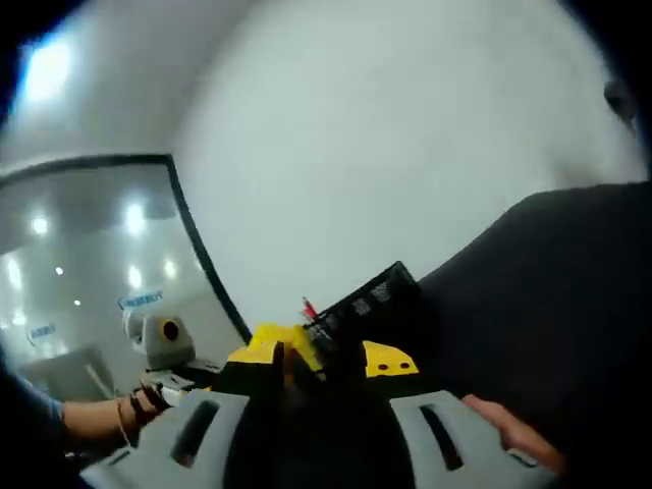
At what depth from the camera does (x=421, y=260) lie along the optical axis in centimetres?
54.9

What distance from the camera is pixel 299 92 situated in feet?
2.14

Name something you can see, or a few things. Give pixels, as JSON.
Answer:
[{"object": "glass partition", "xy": [92, 265]}]

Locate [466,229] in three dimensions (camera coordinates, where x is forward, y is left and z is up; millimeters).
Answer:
(475, -373, 36)

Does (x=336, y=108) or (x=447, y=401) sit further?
(x=336, y=108)

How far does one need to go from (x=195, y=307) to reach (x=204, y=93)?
1283 millimetres

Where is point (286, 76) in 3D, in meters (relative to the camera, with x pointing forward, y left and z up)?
(0.665, 0.145, 0.666)

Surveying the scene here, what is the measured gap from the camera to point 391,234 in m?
0.58

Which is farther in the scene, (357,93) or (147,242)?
(147,242)

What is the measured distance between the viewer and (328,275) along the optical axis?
710mm

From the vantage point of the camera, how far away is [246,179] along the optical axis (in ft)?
2.77

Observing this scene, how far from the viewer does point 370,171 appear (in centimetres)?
58.4

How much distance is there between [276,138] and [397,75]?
1.597 ft

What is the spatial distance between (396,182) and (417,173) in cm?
6.4

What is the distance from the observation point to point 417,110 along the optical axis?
0.48 meters

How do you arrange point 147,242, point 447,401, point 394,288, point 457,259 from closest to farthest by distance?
point 447,401
point 394,288
point 457,259
point 147,242

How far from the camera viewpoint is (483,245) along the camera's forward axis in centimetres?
37.3

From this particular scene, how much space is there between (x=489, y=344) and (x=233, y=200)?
3.241ft
